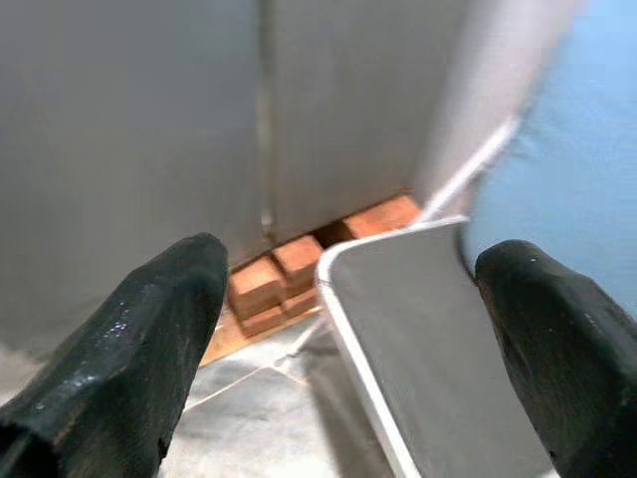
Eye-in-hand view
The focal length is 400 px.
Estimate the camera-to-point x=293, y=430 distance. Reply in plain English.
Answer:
83.5 cm from the camera.
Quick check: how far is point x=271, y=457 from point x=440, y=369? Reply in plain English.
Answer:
Just about 47.4 cm.
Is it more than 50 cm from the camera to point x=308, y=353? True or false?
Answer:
True.
